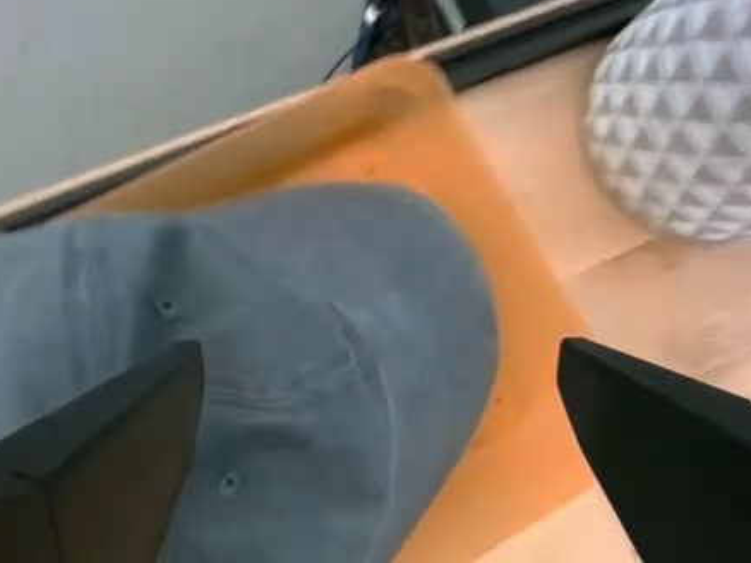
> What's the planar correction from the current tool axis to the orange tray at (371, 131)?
Right 0.5 in, up 0.8 in
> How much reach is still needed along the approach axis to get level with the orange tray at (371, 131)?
~7.2 in
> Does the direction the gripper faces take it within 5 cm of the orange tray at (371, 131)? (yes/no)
Yes
